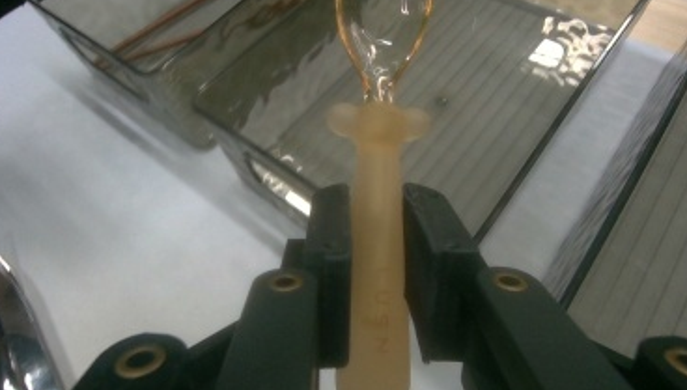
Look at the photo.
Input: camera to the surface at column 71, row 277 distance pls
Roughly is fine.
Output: About 25cm
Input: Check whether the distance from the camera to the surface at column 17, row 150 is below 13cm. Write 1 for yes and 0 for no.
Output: 0
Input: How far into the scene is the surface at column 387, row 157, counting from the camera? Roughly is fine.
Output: About 9cm
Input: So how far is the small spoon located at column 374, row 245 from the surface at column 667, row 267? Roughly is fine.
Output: About 22cm
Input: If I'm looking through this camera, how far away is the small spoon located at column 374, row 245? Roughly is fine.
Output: About 8cm
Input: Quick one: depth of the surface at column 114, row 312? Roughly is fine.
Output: About 24cm
